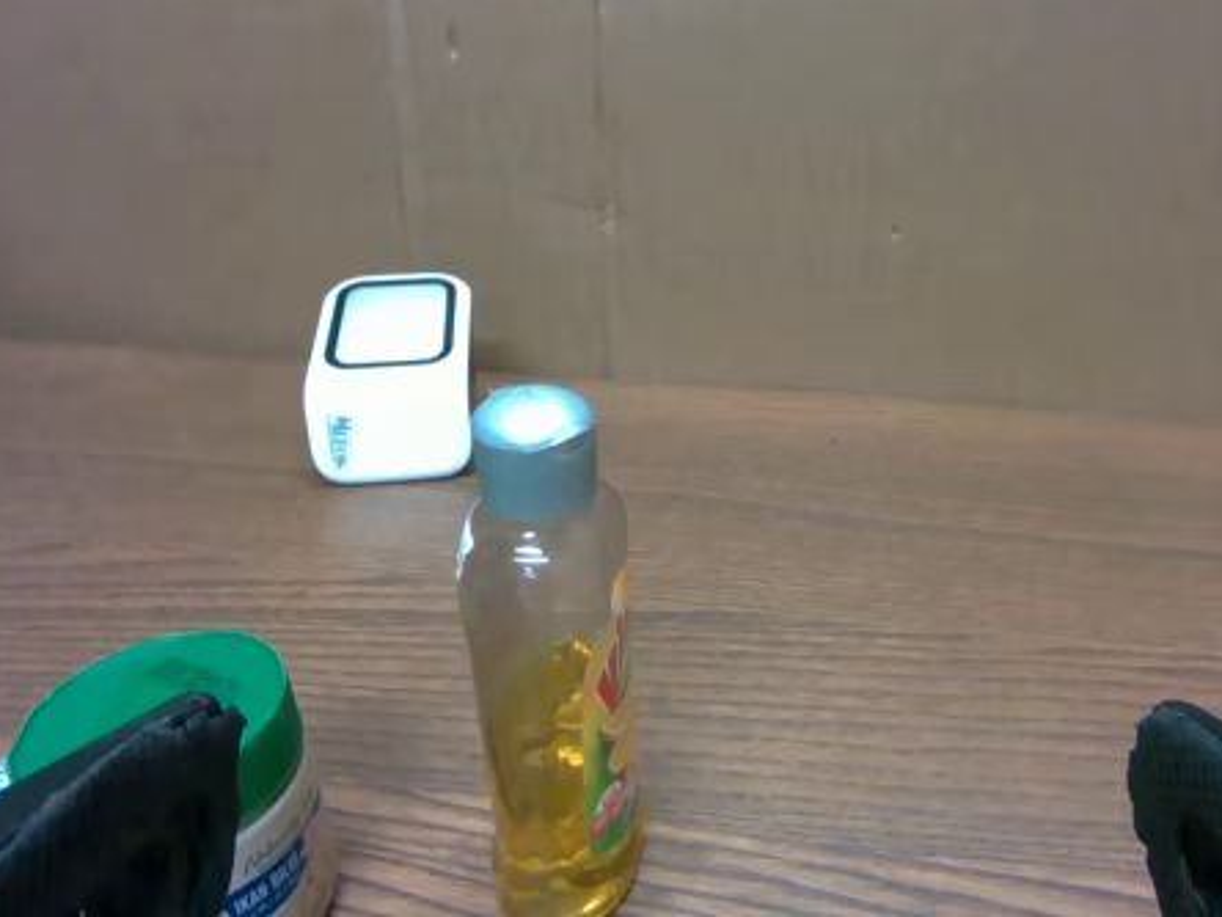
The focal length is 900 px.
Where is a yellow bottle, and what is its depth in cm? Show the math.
Location: (546, 535)
Edges: (471, 656), (625, 647)
Size in pixels = √((625 − 471)² + (656 − 647)²) = 154 px
Real size ≈ 4.1 cm
Depth = focal length × real size ÷ size in pixels = 900 × 4.1 ÷ 154 = 24.0 cm
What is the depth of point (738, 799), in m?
0.314
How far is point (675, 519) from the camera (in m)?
0.484
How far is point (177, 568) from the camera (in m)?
0.438
